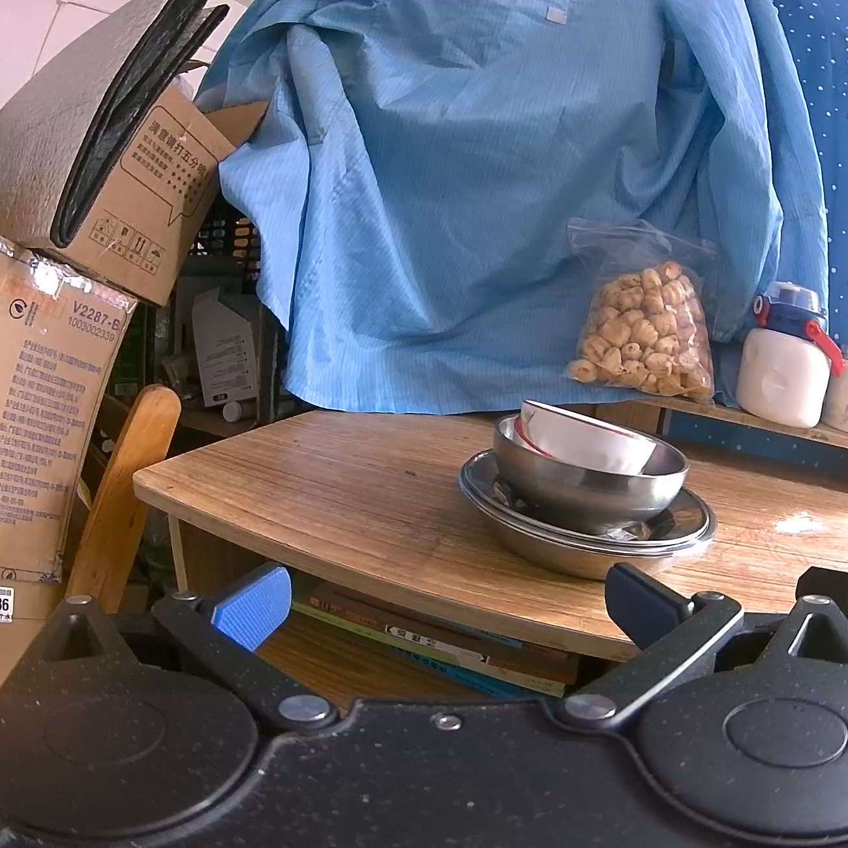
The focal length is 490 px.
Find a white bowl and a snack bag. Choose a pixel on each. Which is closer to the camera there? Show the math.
White bowl: at (567, 437), depth ≈ 26.9 cm
Snack bag: at (643, 336), depth ≈ 47.5 cm
Compare the depths: 26.9 < 47.5
Closer: white bowl
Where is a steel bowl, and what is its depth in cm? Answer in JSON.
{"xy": [571, 496], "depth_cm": 26.0}
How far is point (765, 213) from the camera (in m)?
0.404
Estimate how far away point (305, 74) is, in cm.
42.0
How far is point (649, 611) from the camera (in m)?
0.110
